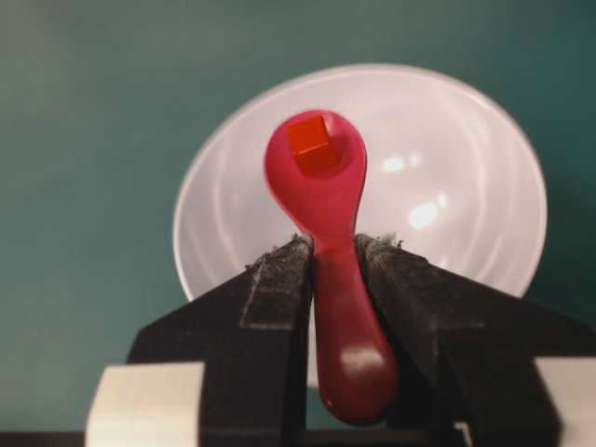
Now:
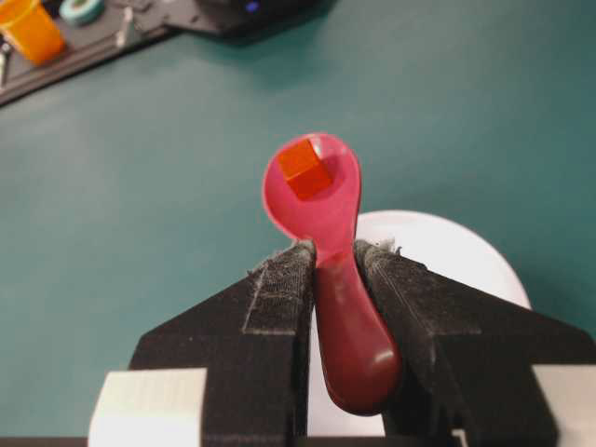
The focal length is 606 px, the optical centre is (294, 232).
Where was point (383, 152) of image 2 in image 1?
[375, 41]
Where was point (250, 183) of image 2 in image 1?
[216, 65]
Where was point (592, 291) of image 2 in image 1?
out of view
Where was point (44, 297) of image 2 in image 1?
out of view
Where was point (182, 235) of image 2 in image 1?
[131, 113]
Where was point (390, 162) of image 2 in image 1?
[382, 52]
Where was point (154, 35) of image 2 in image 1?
out of view
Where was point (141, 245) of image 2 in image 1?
[81, 121]
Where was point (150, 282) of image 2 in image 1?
[85, 161]
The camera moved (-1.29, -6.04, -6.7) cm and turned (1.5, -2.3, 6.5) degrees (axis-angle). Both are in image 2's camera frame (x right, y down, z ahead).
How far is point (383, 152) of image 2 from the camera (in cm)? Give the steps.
In image 1: (375, 41)
Lens distortion: small
Corrected for the turn = (375, 41) rotated by (-1.5, 2.3, -6.5) degrees = (378, 48)
Shift in y = 48 - 152 = -104 px
Pixels from centre = 48 - 232 = -184 px
Depth = (focal length * move down - pixels from centre * move ahead) / shift = (606 * (-6.04) - (-184) * (-6.7)) / (-104) = (-3660.24 - 1232.8) / (-104) = -4893.04 / (-104) = 47.0 cm
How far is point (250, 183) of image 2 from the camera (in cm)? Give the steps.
In image 1: (216, 65)
Lens distortion: small
Corrected for the turn = (216, 65) rotated by (-1.5, 2.3, -6.5) degrees = (224, 91)
Shift in y = 91 - 183 = -92 px
Pixels from centre = 91 - 232 = -141 px
Depth = (focal length * move down - pixels from centre * move ahead) / shift = (606 * (-6.04) - (-141) * (-6.7)) / (-92) = (-3660.24 - 944.7) / (-92) = -4604.94 / (-92) = 50.1 cm
